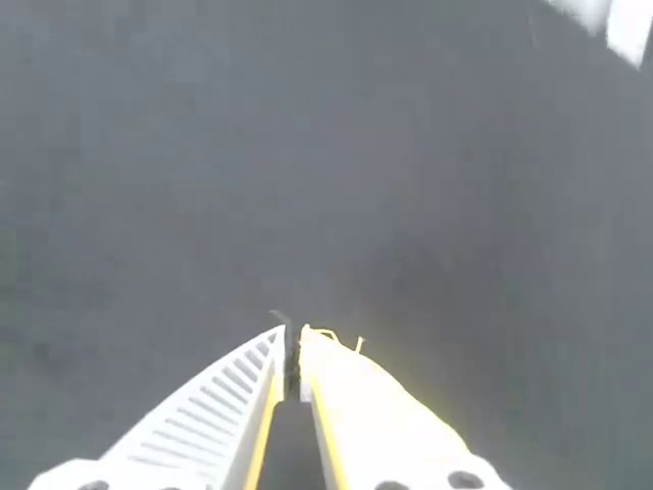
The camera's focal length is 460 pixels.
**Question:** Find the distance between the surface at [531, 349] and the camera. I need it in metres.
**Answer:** 0.250 m

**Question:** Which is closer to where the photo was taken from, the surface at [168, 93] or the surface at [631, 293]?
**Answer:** the surface at [168, 93]

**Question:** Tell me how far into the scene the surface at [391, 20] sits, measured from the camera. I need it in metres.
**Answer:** 0.231 m

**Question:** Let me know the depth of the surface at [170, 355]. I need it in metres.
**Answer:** 0.210 m

